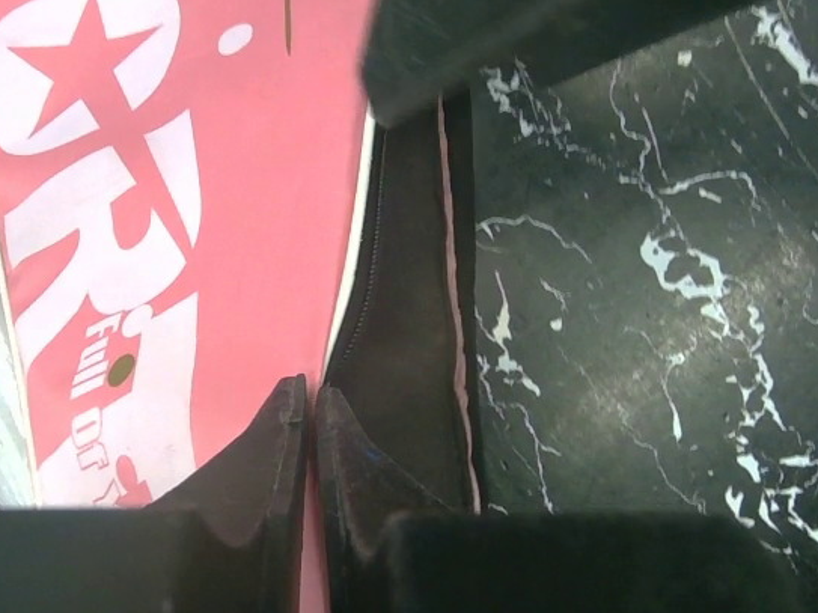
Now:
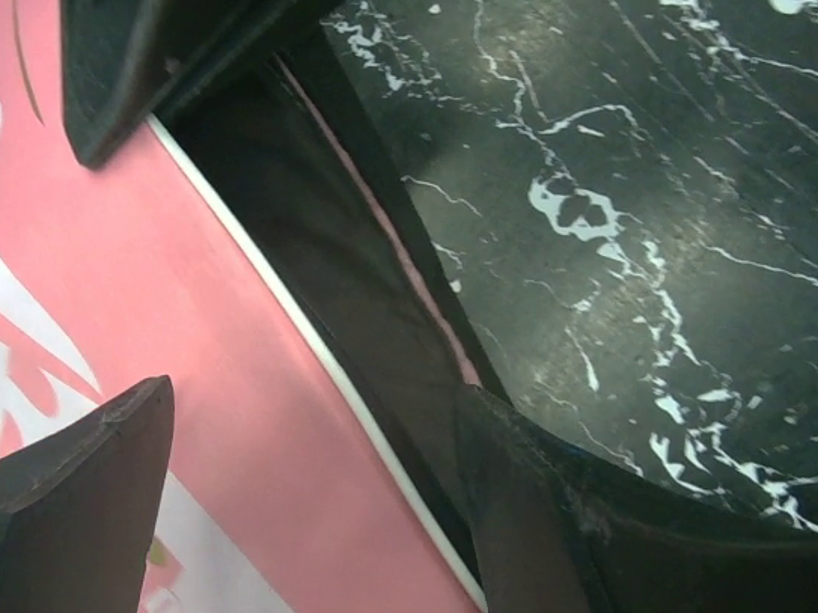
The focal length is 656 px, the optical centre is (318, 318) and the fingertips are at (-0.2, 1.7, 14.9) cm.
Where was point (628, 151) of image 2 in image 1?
[745, 219]
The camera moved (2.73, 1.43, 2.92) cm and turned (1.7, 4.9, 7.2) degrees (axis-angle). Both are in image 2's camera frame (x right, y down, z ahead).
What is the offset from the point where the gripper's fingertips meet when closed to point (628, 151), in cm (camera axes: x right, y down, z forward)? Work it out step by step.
Match in image 1: (745, 219)
Lens distortion: small
Corrected for the turn = (745, 219) rotated by (-1.7, -4.9, -7.2) degrees = (654, 197)
Parallax in y = 197 − 151 = 46 px
Pixels from centre = 197 − 318 = -121 px
Depth = (focal length × move down − pixels from centre × move ahead) / parallax = (656 × 1.43 − (-121) × 2.92) / 46 = (938.08 − (-353.32)) / 46 = 1291.4 / 46 = 28.1 cm
Right of the camera ≈ 13.4 cm
Down from the camera ≈ -7.2 cm
Offset = (right, down, depth) − fingertips = (13.4, -7.2, 28.1) − (-0.2, 1.7, 14.9) = (13.6, -8.9, 13.2) cm
If I closed now, would that point be between the fingertips? no
